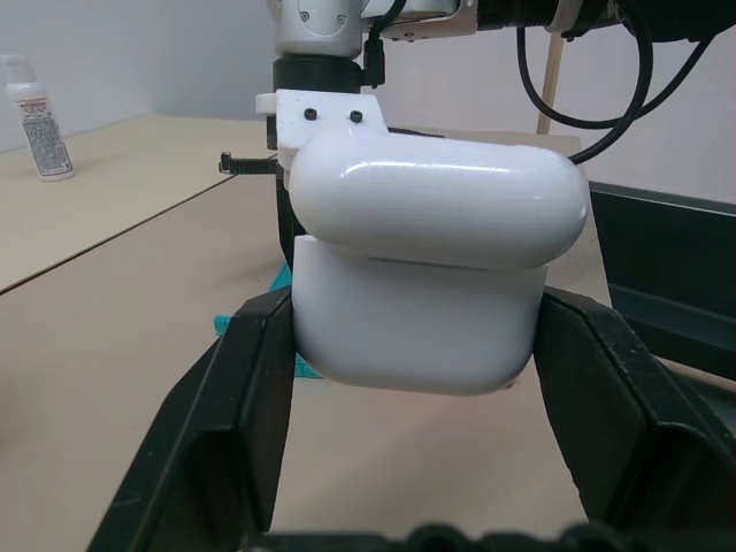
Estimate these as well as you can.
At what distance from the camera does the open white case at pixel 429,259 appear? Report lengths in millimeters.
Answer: Somewhere near 77mm.
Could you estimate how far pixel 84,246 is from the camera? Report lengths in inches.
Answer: I'd estimate 14.1in.
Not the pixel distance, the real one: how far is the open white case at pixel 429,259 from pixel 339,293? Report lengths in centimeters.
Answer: The distance is about 1.9cm.
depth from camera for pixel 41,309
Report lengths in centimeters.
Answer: Depth: 28.3cm.
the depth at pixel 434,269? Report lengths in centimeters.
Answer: About 8.3cm from the camera.
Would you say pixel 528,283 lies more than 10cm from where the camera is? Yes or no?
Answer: no
